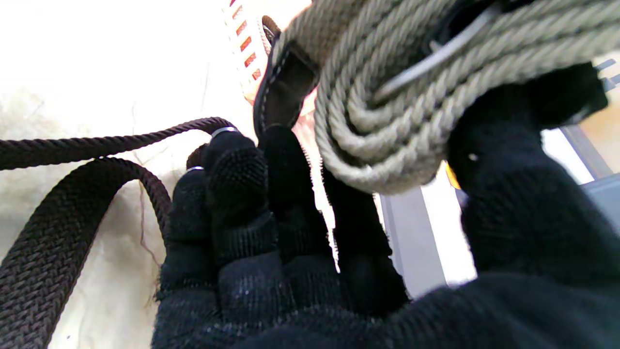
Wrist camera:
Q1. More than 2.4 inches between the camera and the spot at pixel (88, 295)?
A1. yep

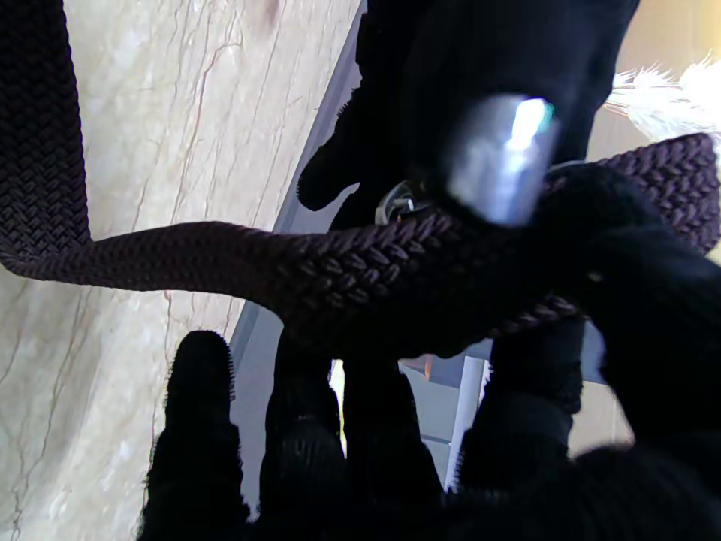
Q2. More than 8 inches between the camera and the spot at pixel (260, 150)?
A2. yep

